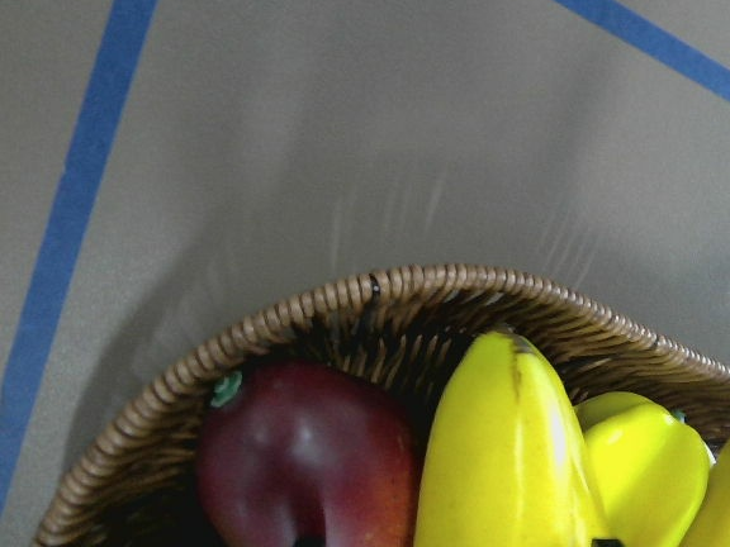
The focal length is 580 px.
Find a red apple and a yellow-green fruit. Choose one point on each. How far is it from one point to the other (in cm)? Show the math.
Red apple: at (304, 457), depth ≈ 15.3 cm
Yellow-green fruit: at (645, 457), depth ≈ 20.2 cm
Gap in the image plane ≈ 11.1 cm
Depth gap = 20.2 - 15.3 = 4.9 cm
Straight-line distance = √(gap in the image plane² + depth gap²) = √(11.1² + 4.9²) = 12.1 cm
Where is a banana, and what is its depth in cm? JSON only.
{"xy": [506, 447], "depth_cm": 14.4}
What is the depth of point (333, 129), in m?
0.188
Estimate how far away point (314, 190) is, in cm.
19.2
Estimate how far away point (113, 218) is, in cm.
17.5
